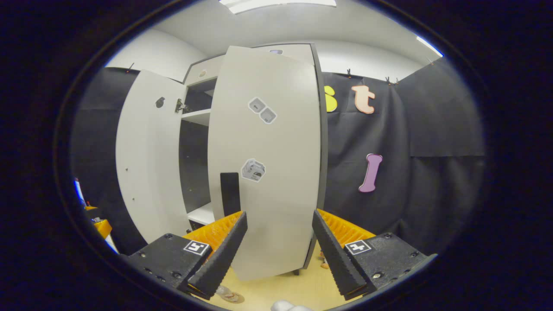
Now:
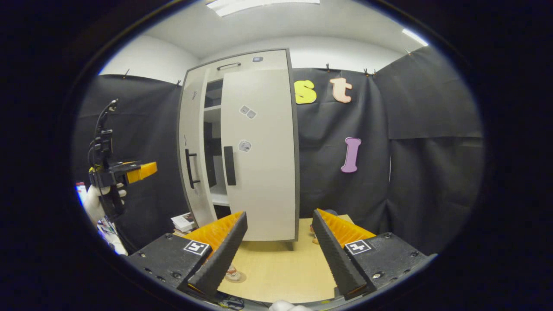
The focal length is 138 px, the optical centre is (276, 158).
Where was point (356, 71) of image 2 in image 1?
[378, 79]
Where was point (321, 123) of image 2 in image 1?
[341, 136]
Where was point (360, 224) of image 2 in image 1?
hidden
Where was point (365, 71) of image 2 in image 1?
[387, 79]
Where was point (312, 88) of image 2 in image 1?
[332, 95]
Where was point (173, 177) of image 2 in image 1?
hidden
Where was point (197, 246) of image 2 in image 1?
on the gripper
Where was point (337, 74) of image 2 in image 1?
[359, 82]
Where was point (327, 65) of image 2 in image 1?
[348, 71]
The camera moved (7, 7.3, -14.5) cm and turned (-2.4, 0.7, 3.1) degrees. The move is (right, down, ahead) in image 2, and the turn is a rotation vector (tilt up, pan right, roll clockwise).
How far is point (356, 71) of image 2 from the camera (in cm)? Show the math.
In image 1: (378, 79)
Lens distortion: too large to triangulate
Estimated depth ≈ 80.5 cm
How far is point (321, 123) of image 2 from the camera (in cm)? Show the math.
In image 1: (341, 136)
Lens distortion: too large to triangulate
Estimated depth ≈ 96.1 cm
